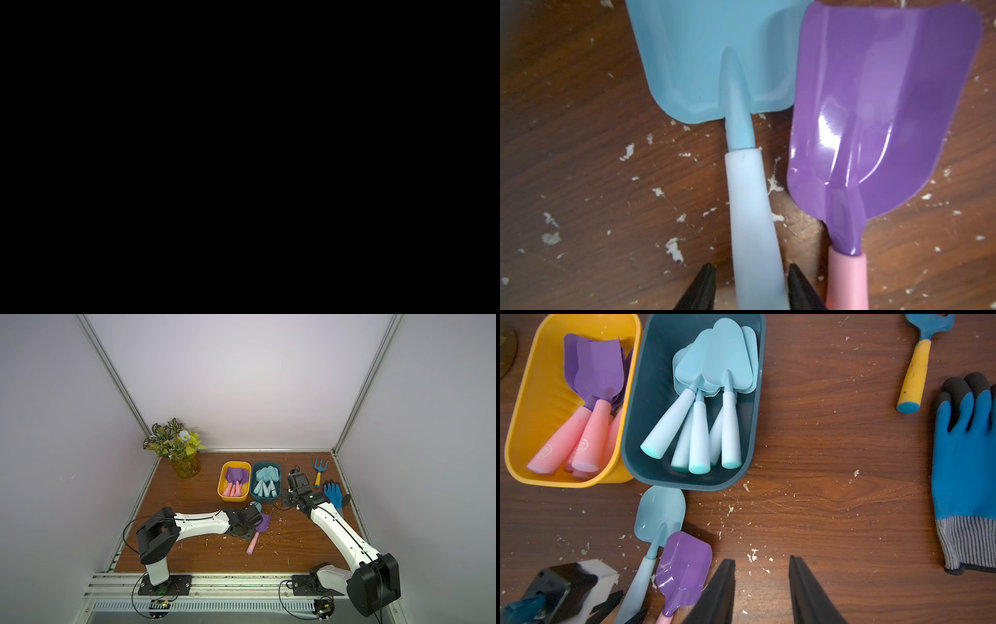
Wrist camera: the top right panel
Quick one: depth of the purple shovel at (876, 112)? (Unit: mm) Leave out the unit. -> 84
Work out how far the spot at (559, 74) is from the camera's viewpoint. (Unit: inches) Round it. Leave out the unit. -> 3
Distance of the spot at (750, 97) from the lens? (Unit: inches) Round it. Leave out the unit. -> 3
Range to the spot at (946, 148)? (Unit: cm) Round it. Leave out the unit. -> 10
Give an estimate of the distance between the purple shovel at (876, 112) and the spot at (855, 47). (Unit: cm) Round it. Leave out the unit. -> 3
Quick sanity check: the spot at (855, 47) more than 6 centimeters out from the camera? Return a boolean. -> True
